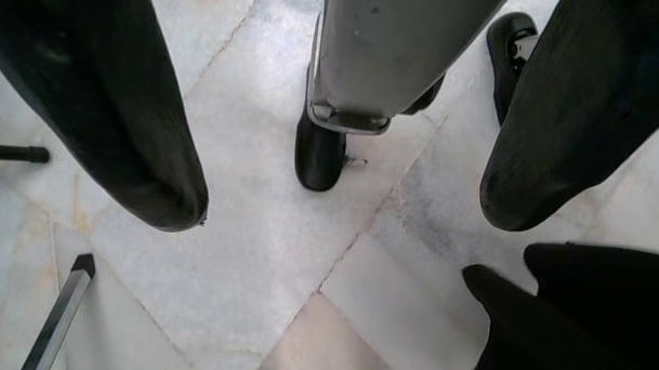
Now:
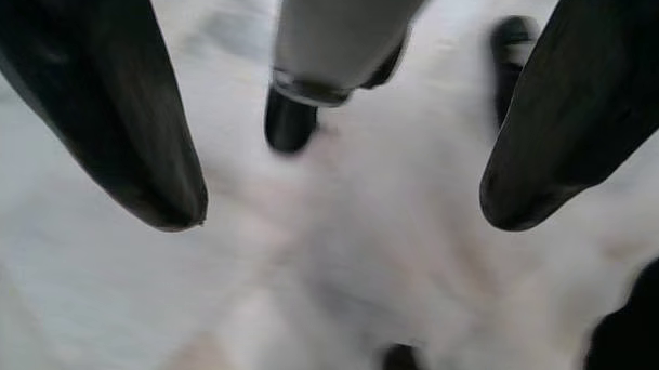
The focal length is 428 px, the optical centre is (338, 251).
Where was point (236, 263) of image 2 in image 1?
[342, 216]
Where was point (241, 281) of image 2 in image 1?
[350, 233]
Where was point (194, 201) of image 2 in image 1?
on the gripper
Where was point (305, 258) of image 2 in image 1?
[407, 199]
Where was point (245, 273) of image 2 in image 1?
[352, 224]
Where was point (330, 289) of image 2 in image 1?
[436, 225]
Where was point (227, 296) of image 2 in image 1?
[339, 250]
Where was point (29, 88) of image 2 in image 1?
on the gripper
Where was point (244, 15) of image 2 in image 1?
out of view
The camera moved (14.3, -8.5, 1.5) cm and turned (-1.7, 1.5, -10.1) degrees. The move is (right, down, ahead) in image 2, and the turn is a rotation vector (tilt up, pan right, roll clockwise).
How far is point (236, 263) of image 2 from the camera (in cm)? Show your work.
In image 1: (342, 216)
Lens distortion: small
Without the rotation = (342, 216) rotated by (1.7, -1.5, 10.1) degrees = (338, 204)
Parallax in x = 338 − 236 = 102 px
Pixels from centre = 338 − 338 = 0 px
Depth = (focal length × move right − pixels from centre × move ahead) / parallax = (428 × 14.3 − 0 × 1.5) / 102 = (6120.4 − 0) / 102 = 6120.4 / 102 = 60.0 cm
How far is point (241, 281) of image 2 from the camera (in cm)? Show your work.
In image 1: (350, 233)
Lens distortion: small
Without the rotation = (350, 233) rotated by (1.7, -1.5, 10.1) degrees = (343, 222)
Parallax in x = 343 − 241 = 102 px
Pixels from centre = 343 − 338 = 5 px
Depth = (focal length × move right − pixels from centre × move ahead) / parallax = (428 × 14.3 − 5 × 1.5) / 102 = (6120.4 − 7.5) / 102 = 6112.9 / 102 = 59.9 cm
